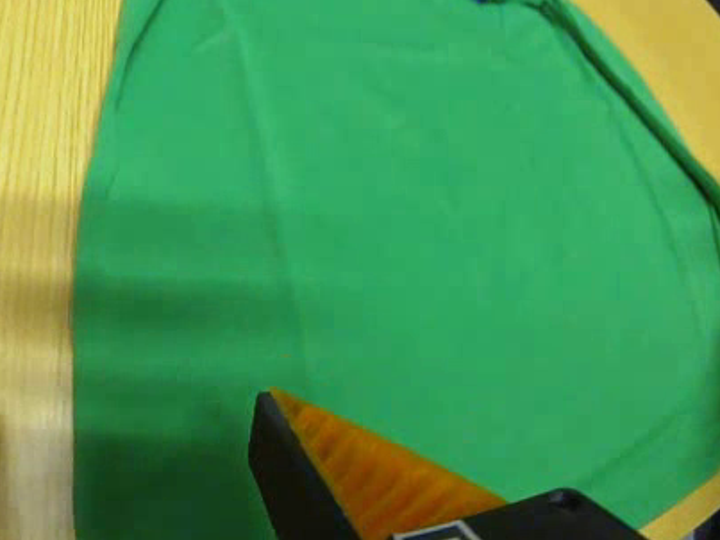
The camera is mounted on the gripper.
the point at (465, 381) depth (cm) = 19.6
the point at (292, 208) distance from viewpoint (cm) = 19.7
the point at (125, 6) to the point at (422, 147) straight line (cm) = 14.6
distance from camera to the point at (422, 147) (cm) = 23.2
